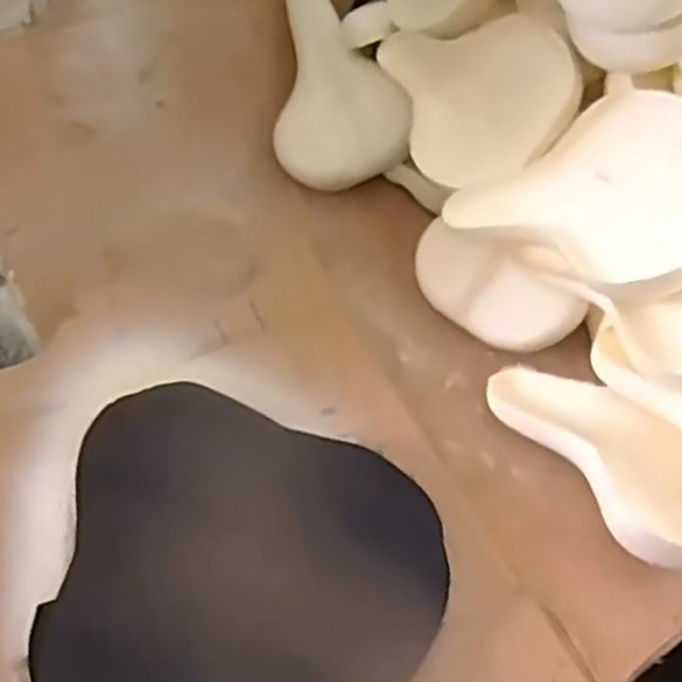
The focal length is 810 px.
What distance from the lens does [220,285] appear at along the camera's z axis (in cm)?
94.6

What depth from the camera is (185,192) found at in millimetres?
1010

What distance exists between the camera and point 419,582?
0.72 metres

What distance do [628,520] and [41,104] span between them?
0.74 metres

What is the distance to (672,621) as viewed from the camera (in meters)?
0.76

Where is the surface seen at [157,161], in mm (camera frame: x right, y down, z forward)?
(-230, -225, 1003)

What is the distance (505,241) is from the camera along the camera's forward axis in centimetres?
85.7

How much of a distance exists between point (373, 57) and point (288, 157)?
162mm

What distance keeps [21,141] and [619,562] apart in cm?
75.1

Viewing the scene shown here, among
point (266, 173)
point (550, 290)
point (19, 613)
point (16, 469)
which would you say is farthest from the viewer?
point (266, 173)

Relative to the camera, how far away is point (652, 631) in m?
0.74

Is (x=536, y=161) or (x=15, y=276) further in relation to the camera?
(x=15, y=276)

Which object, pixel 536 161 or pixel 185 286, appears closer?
pixel 536 161

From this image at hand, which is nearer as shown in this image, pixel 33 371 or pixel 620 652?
pixel 620 652

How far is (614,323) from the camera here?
30.45 inches

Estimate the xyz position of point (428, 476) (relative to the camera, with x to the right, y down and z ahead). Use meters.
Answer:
(0.087, 0.135, 0.808)

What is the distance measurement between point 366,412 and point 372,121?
37.2 centimetres

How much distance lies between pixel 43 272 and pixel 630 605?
2.314 ft

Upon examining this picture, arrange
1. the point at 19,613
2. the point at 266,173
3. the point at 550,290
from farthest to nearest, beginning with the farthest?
the point at 266,173 → the point at 550,290 → the point at 19,613

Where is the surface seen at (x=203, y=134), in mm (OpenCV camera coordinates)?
(-178, -267, 1035)

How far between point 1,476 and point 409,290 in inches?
19.11

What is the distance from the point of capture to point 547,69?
2.731ft

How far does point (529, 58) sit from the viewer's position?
2.778ft
